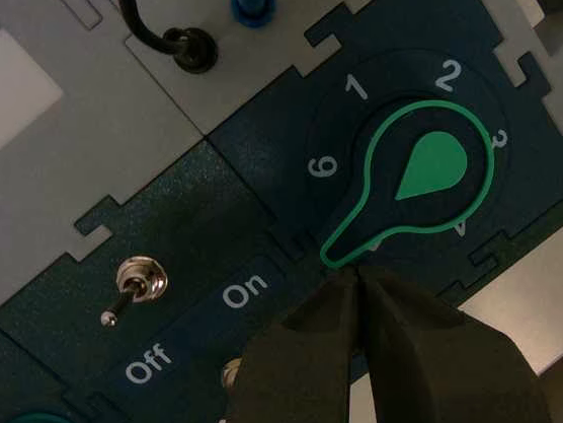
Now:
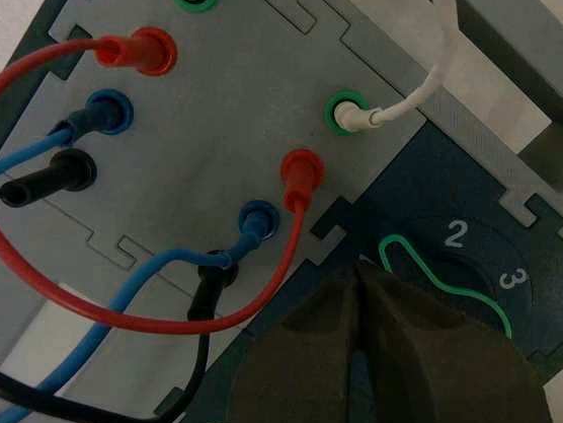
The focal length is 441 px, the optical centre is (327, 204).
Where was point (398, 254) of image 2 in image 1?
[389, 82]
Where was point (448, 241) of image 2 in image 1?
[439, 82]
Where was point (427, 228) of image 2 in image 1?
[422, 62]
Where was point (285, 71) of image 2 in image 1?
out of view
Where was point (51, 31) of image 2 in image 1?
out of view
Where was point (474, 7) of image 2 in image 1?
out of view
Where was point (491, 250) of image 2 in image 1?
[478, 102]
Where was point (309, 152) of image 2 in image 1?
out of view
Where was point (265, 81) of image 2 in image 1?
out of view
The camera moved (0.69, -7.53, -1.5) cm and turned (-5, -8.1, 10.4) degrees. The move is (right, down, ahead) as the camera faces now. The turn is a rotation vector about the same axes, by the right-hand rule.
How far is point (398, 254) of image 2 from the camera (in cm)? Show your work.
Same point in image 1: (389, 82)
Lens distortion: small
Without the rotation = (389, 82) rotated by (5, 8.1, -10.4) degrees = (429, 20)
Parallax in y = 20 - 254 = -234 px
Pixels from centre = 20 - 204 = -184 px
Depth = (focal length · move down - pixels from centre · move ahead) / parallax = (441 · (-7.53) - (-184) · (-1.5)) / (-234) = (-3320.73 - 276) / (-234) = -3596.73 / (-234) = 15.4 cm
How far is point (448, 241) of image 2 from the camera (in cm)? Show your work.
Same point in image 1: (439, 82)
Lens distortion: small
Without the rotation = (439, 82) rotated by (5, 8.1, -10.4) degrees = (483, 7)
Parallax in y = 7 - 241 = -234 px
Pixels from centre = 7 - 204 = -197 px
Depth = (focal length · move down - pixels from centre · move ahead) / parallax = (441 · (-7.53) - (-197) · (-1.5)) / (-234) = (-3320.73 - 295.5) / (-234) = -3616.23 / (-234) = 15.5 cm
